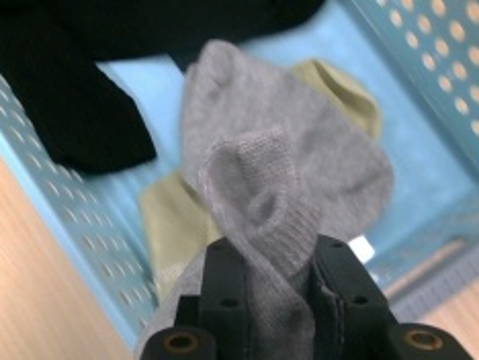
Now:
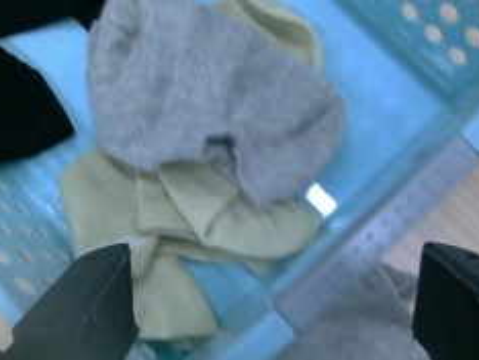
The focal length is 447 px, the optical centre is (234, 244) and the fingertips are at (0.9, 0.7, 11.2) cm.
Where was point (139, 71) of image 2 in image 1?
[228, 121]
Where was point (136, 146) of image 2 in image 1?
[214, 184]
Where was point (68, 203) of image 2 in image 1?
[147, 220]
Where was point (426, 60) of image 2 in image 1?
[468, 144]
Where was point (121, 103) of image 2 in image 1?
[208, 146]
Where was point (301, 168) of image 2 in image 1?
[351, 225]
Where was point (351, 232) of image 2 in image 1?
[394, 297]
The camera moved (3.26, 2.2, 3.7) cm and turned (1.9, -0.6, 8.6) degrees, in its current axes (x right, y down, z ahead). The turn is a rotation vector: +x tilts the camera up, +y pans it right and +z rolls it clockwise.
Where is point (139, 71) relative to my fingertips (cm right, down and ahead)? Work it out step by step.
Same point in image 1: (228, 121)
Lens distortion: small
Without the rotation = (228, 121) rotated by (-1.9, 0.6, -8.6) degrees = (216, 139)
Parallax in x = 216 − 139 = 77 px
Pixels from centre = 216 − 234 = -18 px
Depth = (focal length × move right − pixels from centre × move ahead) / parallax = (447 × 3.26 − (-18) × 3.7) / 77 = (1457.22 − (-66.6)) / 77 = 1523.82 / 77 = 19.8 cm
Right of the camera = (x − centre x) × depth / focal length = (139 − 234) × 19.8 / 447 = -4.2 cm
Down from the camera = (y − centre y) × depth / focal length = (71 − 244) × 19.8 / 447 = -7.7 cm
From the fingertips = (right, down, depth) − fingertips = (-4.2, -7.7, 19.8) − (0.9, 0.7, 11.2) = (-5.1, -8.4, 8.6) cm
If I closed now, would that point be between the fingertips? no
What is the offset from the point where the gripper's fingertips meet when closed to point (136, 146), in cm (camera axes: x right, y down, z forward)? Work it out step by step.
Same point in image 1: (214, 184)
Lens distortion: small
Without the rotation = (214, 184) rotated by (-1.9, 0.6, -8.6) degrees = (211, 202)
Parallax in x = 211 − 136 = 75 px
Pixels from centre = 211 − 234 = -23 px
Depth = (focal length × move right − pixels from centre × move ahead) / parallax = (447 × 3.26 − (-23) × 3.7) / 75 = (1457.22 − (-85.1)) / 75 = 1542.32 / 75 = 20.6 cm
Right of the camera = (x − centre x) × depth / focal length = (136 − 234) × 20.6 / 447 = -4.5 cm
Down from the camera = (y − centre y) × depth / focal length = (146 − 244) × 20.6 / 447 = -4.5 cm
From the fingertips = (right, down, depth) − fingertips = (-4.5, -4.5, 20.6) − (0.9, 0.7, 11.2) = (-5.4, -5.2, 9.4) cm
If I closed now, would that point be between the fingertips? no
